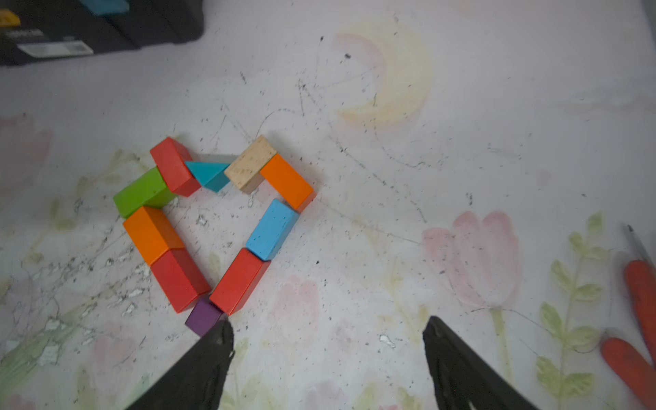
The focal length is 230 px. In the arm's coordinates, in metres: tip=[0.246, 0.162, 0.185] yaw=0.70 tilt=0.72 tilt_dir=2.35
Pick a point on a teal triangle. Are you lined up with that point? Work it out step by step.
Teal triangle: pixel (208, 171)
Where the gripper would land if it went straight down: (337, 290)
Gap right in the picture ≈ -0.146 m
Gap up in the picture ≈ 0.122 m
Picture right, in the arm's axes = (cos(yaw), sin(yaw)) = (cos(0.70), sin(0.70)) = (0.765, 0.644)
Picture up, in the arm's axes = (-sin(yaw), cos(yaw)) = (-0.644, 0.765)
Move = gap right * picture right + gap up * picture up = -0.146 * (0.765, 0.644) + 0.122 * (-0.644, 0.765) = (-0.190, -0.001) m
Goal = tip + move = (0.246, 0.162) + (-0.190, -0.001) = (0.056, 0.161) m
Distance to move = sqrt((-0.190)^2 + (-0.001)^2) = 0.190 m
Lined up (within 0.02 m)? 0.190 >= 0.02, so no
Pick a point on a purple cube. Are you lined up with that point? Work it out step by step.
Purple cube: pixel (206, 313)
Where the gripper would land if it went straight down: (337, 290)
Gap right in the picture ≈ -0.135 m
Gap up in the picture ≈ -0.021 m
Picture right, in the arm's axes = (cos(yaw), sin(yaw)) = (cos(0.70), sin(0.70)) = (0.765, 0.644)
Picture up, in the arm's axes = (-sin(yaw), cos(yaw)) = (-0.644, 0.765)
Move = gap right * picture right + gap up * picture up = -0.135 * (0.765, 0.644) + (-0.021) * (-0.644, 0.765) = (-0.090, -0.103) m
Goal = tip + move = (0.246, 0.162) + (-0.090, -0.103) = (0.156, 0.059) m
Distance to move = sqrt((-0.090)^2 + (-0.103)^2) = 0.137 m
Lined up (within 0.02 m)? 0.137 >= 0.02, so no
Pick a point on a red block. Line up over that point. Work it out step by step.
Red block: pixel (247, 269)
Where the gripper would land if it went straight down: (337, 290)
Gap right in the picture ≈ -0.095 m
Gap up in the picture ≈ 0.021 m
Picture right, in the arm's axes = (cos(yaw), sin(yaw)) = (cos(0.70), sin(0.70)) = (0.765, 0.644)
Picture up, in the arm's axes = (-sin(yaw), cos(yaw)) = (-0.644, 0.765)
Move = gap right * picture right + gap up * picture up = -0.095 * (0.765, 0.644) + 0.021 * (-0.644, 0.765) = (-0.086, -0.045) m
Goal = tip + move = (0.246, 0.162) + (-0.086, -0.045) = (0.160, 0.117) m
Distance to move = sqrt((-0.086)^2 + (-0.045)^2) = 0.097 m
Lined up before the move (within 0.02 m)? 0.097 >= 0.02, so no
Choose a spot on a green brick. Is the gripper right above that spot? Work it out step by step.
Green brick: pixel (149, 192)
Where the gripper would land if it went straight down: (337, 290)
Gap right in the picture ≈ -0.215 m
Gap up in the picture ≈ 0.100 m
Picture right, in the arm's axes = (cos(yaw), sin(yaw)) = (cos(0.70), sin(0.70)) = (0.765, 0.644)
Picture up, in the arm's axes = (-sin(yaw), cos(yaw)) = (-0.644, 0.765)
Move = gap right * picture right + gap up * picture up = -0.215 * (0.765, 0.644) + 0.100 * (-0.644, 0.765) = (-0.229, -0.062) m
Goal = tip + move = (0.246, 0.162) + (-0.229, -0.062) = (0.017, 0.100) m
Distance to move = sqrt((-0.229)^2 + (-0.062)^2) = 0.237 m
Lined up (within 0.02 m)? 0.237 >= 0.02, so no
